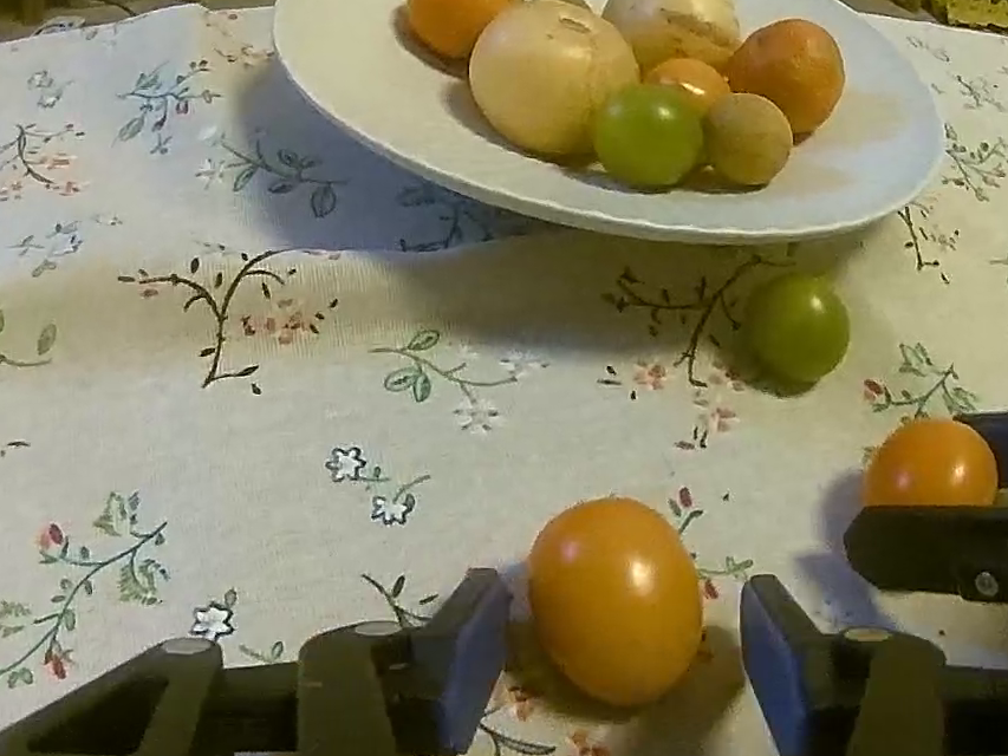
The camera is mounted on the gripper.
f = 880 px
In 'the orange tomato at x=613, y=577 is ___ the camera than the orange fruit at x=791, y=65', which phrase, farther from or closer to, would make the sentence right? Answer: closer to
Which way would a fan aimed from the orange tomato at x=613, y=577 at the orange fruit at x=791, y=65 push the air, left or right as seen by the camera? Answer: right
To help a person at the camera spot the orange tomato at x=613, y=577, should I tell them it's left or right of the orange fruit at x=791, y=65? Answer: left
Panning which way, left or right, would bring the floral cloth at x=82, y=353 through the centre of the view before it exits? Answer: left
